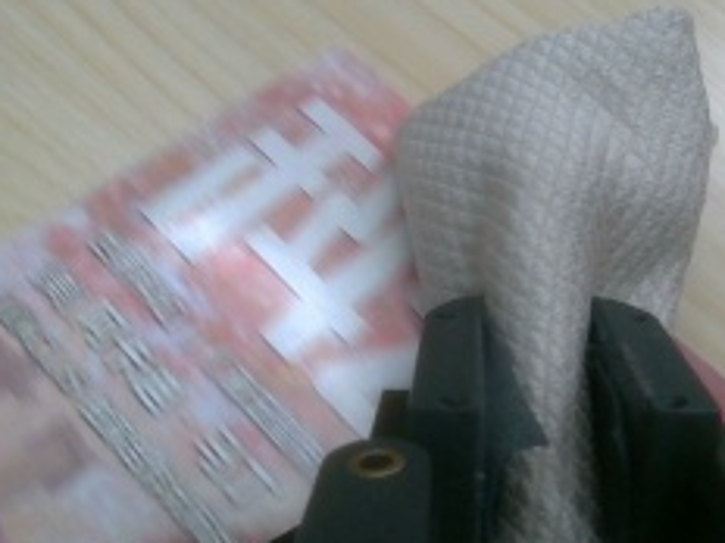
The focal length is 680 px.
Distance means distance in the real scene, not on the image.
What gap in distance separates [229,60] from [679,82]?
0.094m

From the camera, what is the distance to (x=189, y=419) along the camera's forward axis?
0.117 meters

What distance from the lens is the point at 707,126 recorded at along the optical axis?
11.1cm

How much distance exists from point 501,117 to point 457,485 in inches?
2.08

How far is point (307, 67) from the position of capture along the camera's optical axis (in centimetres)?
15.5

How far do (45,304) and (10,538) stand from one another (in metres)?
0.039

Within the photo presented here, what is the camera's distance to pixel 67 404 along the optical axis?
0.118 meters

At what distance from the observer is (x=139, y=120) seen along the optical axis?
0.146 meters

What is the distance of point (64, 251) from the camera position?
0.132 meters

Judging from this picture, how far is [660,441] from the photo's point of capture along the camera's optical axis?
66 mm

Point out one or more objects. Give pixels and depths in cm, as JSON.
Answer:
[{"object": "white cloth", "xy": [560, 216], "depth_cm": 9.0}]

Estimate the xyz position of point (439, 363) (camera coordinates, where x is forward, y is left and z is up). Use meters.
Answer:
(0.078, -0.009, -0.011)

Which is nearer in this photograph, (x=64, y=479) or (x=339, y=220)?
(x=64, y=479)

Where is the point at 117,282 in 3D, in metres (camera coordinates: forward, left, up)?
(0.129, 0.043, -0.002)

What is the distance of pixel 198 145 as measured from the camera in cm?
14.4

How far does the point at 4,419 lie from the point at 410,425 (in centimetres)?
7.7

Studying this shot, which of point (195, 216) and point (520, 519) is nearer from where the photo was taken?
point (520, 519)
